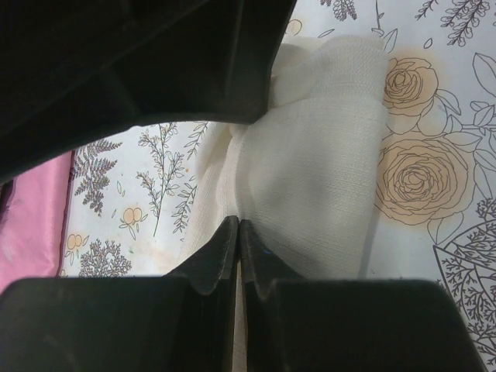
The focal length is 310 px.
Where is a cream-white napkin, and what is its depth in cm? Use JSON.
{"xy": [311, 170], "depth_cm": 13.2}
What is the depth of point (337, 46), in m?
0.13
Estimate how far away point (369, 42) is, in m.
0.13
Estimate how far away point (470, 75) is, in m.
0.12
